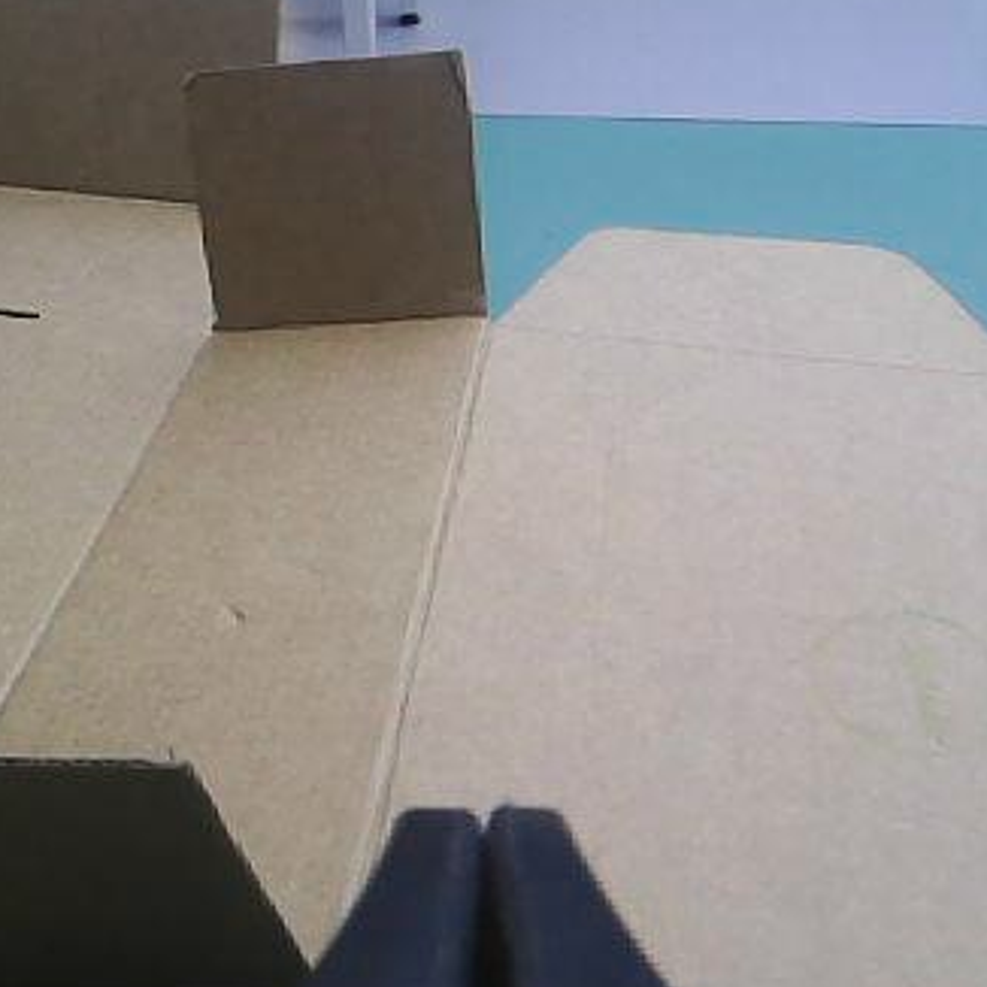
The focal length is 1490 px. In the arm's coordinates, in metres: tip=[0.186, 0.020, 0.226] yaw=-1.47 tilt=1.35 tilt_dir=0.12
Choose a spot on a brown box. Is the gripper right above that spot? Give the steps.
Brown box: pixel (803, 685)
Where the gripper would land: below the picture
Error right in the picture ~ 0.075 m
Error up in the picture ~ 0.196 m
Picture right, in the arm's axes = (cos(yaw), sin(yaw)) = (cos(-1.47), sin(-1.47)) = (0.101, -0.995)
Picture up, in the arm's axes = (-sin(yaw), cos(yaw)) = (0.995, 0.101)
Move = error right * picture right + error up * picture up = 0.075 * (0.101, -0.995) + 0.196 * (0.995, 0.101) = (0.203, -0.055) m
Goal = tip + move = (0.186, 0.020) + (0.203, -0.055) = (0.389, -0.035) m
Length of the move = sqrt(0.203**2 + (-0.055)**2) = 0.210 m
Lined up (within 0.02 m)? 0.210 >= 0.02, so no
